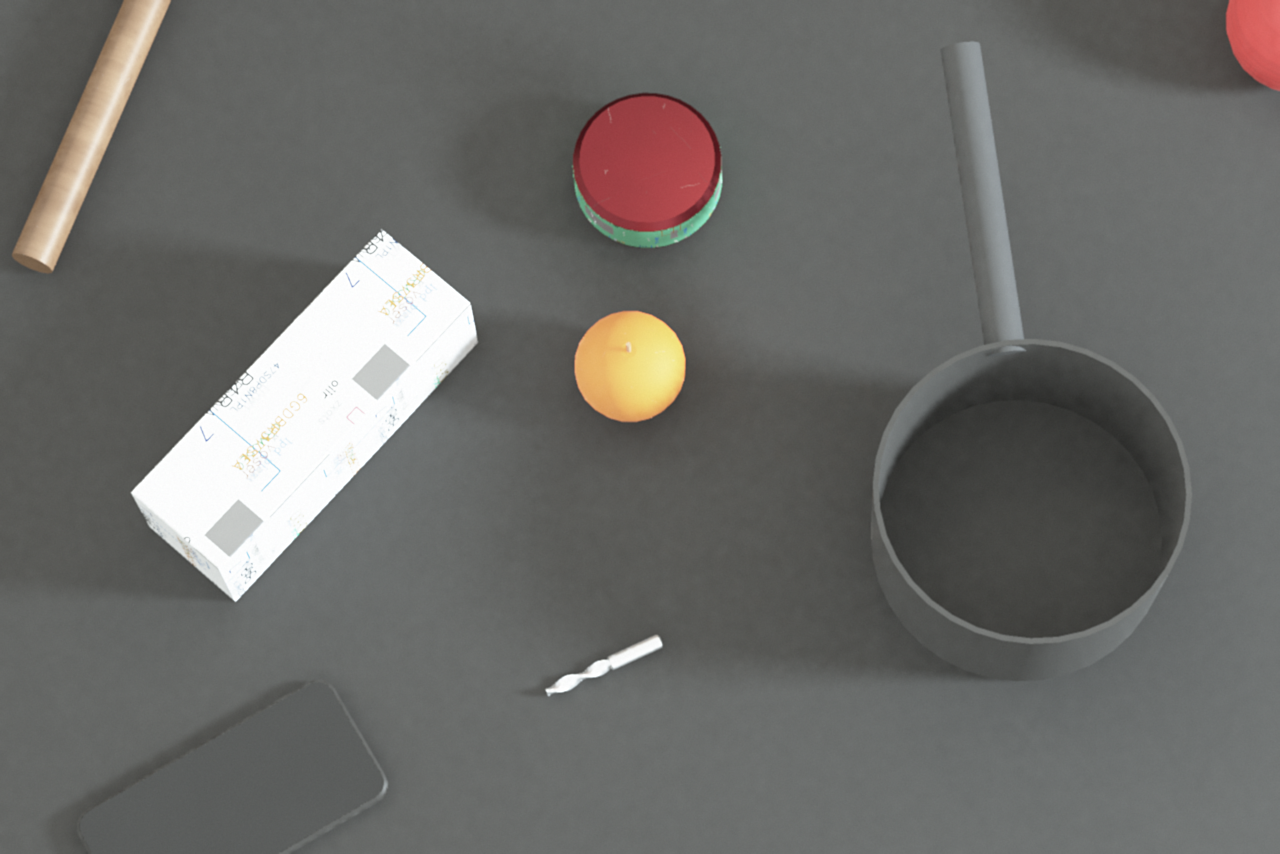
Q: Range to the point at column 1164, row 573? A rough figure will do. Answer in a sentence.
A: The point at column 1164, row 573 has a depth from the camera of 1.9 m.
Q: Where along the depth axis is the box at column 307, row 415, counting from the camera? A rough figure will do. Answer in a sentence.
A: From where the picture was taken, the box at column 307, row 415 is about 2.0 m away.
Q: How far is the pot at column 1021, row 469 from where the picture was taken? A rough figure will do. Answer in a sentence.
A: The pot at column 1021, row 469 lies at roughly 2.1 m from the camera.
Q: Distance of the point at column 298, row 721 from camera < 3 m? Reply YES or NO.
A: YES
